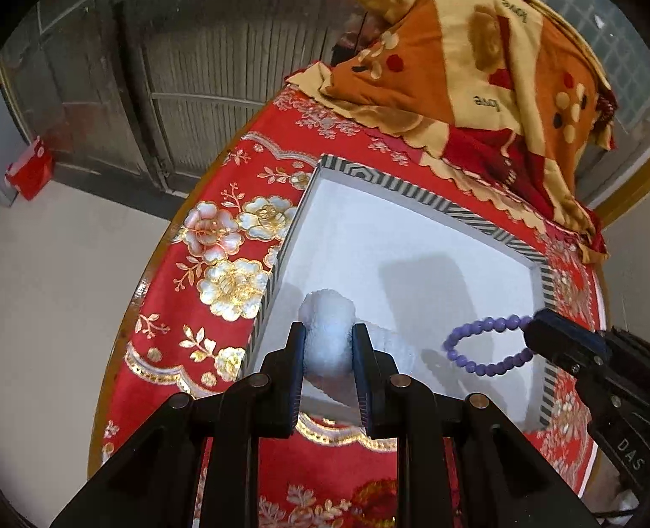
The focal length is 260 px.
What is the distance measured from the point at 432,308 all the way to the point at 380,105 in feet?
1.018

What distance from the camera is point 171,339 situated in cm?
18.1

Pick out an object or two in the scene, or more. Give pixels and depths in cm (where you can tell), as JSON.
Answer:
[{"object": "white fluffy roll", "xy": [327, 328], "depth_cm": 11.2}, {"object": "bench", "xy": [212, 297], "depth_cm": 20.6}, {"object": "purple bead bracelet", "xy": [485, 345]}, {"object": "white tray", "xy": [385, 185], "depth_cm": 26.3}]

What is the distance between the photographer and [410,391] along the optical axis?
0.230ft

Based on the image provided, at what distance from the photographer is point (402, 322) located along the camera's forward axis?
0.743 ft

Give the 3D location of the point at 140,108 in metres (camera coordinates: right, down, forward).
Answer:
(-0.723, -0.616, 0.696)

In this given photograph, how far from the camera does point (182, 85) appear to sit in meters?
0.618

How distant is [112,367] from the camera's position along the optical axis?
15.5 centimetres

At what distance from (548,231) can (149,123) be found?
4.278 feet

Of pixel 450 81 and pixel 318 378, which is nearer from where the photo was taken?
pixel 318 378

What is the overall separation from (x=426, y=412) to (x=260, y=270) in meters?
0.188

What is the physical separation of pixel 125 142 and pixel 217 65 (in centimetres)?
64.3

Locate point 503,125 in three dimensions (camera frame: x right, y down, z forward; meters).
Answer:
(0.318, -0.252, 0.339)

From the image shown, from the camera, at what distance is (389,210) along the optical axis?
276 millimetres

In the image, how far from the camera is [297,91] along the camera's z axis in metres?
0.345

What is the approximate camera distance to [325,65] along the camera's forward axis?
0.360 meters

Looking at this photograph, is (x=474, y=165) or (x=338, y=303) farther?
(x=474, y=165)

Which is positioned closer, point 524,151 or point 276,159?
point 276,159
